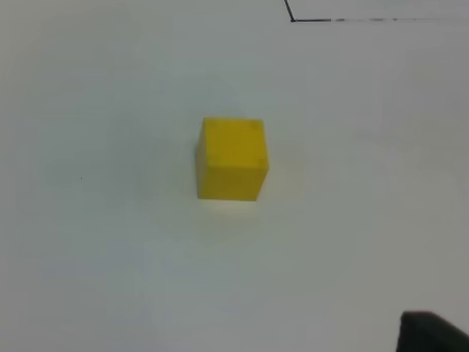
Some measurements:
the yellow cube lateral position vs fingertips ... Right by 31 mm
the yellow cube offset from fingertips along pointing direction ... 263 mm
